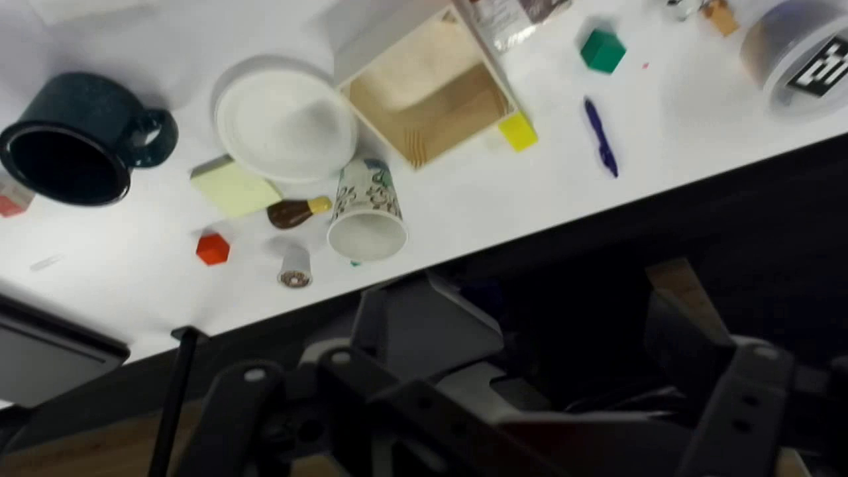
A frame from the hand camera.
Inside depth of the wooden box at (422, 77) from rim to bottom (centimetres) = 5.8
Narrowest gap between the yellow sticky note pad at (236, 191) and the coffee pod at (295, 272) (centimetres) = 7.9
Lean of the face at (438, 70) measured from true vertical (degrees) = 89
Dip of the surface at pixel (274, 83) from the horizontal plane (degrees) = 11
